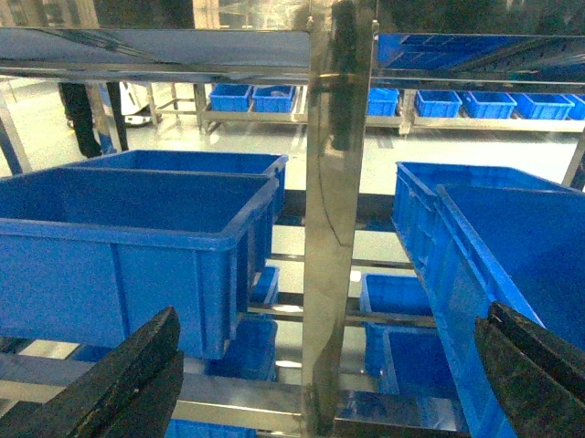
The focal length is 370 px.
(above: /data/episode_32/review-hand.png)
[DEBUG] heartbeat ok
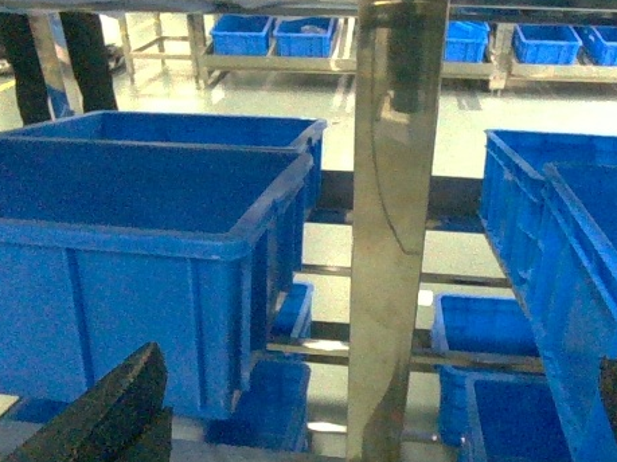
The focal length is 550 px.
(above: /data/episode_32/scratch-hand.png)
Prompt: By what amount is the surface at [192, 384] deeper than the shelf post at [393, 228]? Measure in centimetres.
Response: 17.9 centimeters

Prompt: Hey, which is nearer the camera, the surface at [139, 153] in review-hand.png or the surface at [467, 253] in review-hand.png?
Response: the surface at [467, 253] in review-hand.png

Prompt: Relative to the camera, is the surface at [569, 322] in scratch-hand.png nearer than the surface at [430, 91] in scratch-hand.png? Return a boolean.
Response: false

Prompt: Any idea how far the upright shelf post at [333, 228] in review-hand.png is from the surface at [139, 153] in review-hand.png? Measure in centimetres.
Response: 96.8 centimeters

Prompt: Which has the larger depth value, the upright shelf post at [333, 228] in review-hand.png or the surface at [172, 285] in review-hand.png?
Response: the surface at [172, 285] in review-hand.png

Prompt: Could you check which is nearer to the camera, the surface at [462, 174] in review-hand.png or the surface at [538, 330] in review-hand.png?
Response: the surface at [538, 330] in review-hand.png

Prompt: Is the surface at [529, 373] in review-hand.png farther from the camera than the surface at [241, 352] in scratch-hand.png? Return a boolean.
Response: false

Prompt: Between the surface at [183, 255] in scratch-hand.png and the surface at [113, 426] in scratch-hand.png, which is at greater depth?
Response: the surface at [183, 255] in scratch-hand.png

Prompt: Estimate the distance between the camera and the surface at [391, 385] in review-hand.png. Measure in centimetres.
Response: 75.6 centimeters

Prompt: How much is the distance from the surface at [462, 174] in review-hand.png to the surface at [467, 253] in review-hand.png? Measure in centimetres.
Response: 68.8 centimeters

